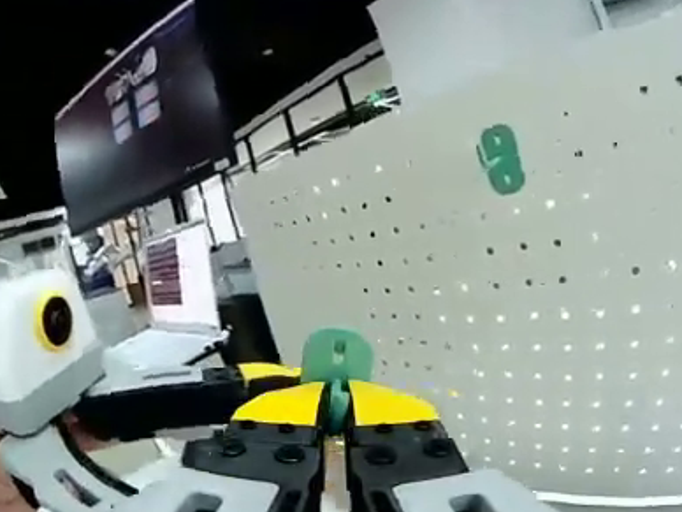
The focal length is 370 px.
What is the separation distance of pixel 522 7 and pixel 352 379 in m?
2.826

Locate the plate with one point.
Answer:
(660, 270)

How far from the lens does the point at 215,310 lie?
28.04 inches

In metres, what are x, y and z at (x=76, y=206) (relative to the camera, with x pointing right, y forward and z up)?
(-0.676, 0.771, 0.105)

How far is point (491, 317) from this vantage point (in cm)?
26.4

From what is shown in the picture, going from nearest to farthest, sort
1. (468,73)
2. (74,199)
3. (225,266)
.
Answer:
(74,199), (468,73), (225,266)

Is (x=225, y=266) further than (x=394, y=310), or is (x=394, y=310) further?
(x=225, y=266)

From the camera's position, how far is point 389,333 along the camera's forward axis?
343 mm

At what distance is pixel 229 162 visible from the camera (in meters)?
0.577

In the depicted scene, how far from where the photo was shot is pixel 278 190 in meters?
0.395

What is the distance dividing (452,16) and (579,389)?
2861mm

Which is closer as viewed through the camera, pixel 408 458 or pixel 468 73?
pixel 408 458

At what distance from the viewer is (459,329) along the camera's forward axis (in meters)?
0.287

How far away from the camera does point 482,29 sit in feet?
7.184

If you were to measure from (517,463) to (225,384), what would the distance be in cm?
27.5

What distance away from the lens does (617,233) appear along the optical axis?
0.596 ft

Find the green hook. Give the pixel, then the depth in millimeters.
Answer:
[334, 358], 123 millimeters

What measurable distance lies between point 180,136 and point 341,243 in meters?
0.436

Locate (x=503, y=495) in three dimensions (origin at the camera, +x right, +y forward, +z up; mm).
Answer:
(29, 52, -44)
